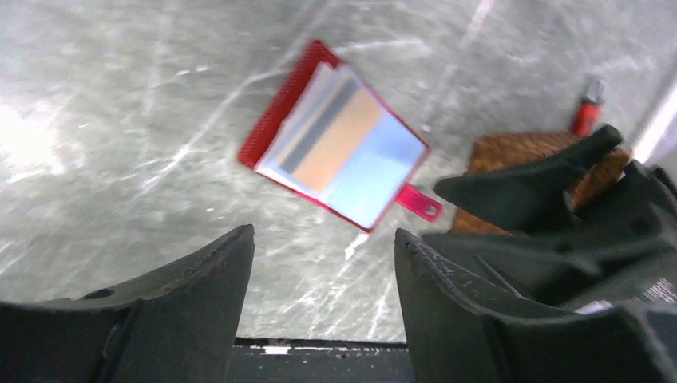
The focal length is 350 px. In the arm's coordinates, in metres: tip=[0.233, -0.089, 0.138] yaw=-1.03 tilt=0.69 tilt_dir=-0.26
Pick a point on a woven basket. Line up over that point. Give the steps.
Woven basket: at (504, 149)
Spot straight below the gripper: (238, 152)
Error right in the picture ~ 0.256 m
Error up in the picture ~ -0.024 m
Picture right, in the arm's axes = (cos(yaw), sin(yaw)) = (cos(-1.03), sin(-1.03)) = (0.515, -0.857)
Picture up, in the arm's axes = (-sin(yaw), cos(yaw)) = (0.857, 0.515)
Move = error right * picture right + error up * picture up = 0.256 * (0.515, -0.857) + (-0.024) * (0.857, 0.515) = (0.111, -0.232) m
Target = tip + move = (0.233, -0.089) + (0.111, -0.232) = (0.344, -0.321) m
Length of the move = sqrt(0.111**2 + (-0.232)**2) = 0.257 m
Already lined up (within 0.02 m)? 0.257 >= 0.02, so no
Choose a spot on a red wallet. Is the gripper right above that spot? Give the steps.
Red wallet: at (409, 199)
Spot straight below the gripper: (238, 152)
Error right in the picture ~ 0.168 m
Error up in the picture ~ -0.075 m
Picture right, in the arm's axes = (cos(yaw), sin(yaw)) = (cos(-1.03), sin(-1.03)) = (0.515, -0.857)
Picture up, in the arm's axes = (-sin(yaw), cos(yaw)) = (0.857, 0.515)
Move = error right * picture right + error up * picture up = 0.168 * (0.515, -0.857) + (-0.075) * (0.857, 0.515) = (0.022, -0.183) m
Target = tip + move = (0.233, -0.089) + (0.022, -0.183) = (0.255, -0.272) m
Length of the move = sqrt(0.022**2 + (-0.183)**2) = 0.184 m
Lined up (within 0.02 m)? 0.184 >= 0.02, so no
